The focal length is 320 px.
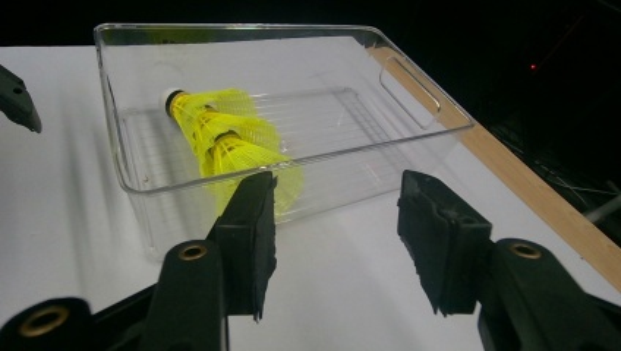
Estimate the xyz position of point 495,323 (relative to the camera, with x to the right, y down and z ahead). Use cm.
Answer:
(3.8, 3.1, 6.5)

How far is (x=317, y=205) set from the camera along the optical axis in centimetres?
24.9

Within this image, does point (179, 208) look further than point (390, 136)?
No

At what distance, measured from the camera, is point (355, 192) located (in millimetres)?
261

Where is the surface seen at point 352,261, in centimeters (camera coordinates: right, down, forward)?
(3.2, 6.5, 24.0)

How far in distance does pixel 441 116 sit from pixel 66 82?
34.0 cm

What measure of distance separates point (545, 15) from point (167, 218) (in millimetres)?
1444

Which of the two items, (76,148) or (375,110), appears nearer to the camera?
(76,148)

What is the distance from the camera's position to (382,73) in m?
0.36

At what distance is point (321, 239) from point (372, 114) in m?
0.18

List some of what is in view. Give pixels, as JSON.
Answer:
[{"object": "clear plastic rectangular bin", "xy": [409, 88]}]

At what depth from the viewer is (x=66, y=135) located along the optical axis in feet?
0.82

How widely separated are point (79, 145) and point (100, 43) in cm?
8.3

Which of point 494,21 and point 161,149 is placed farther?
point 494,21

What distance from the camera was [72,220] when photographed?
0.684 ft

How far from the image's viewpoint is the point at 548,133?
1.35 meters

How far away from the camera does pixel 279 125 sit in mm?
318

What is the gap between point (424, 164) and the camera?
0.914 ft
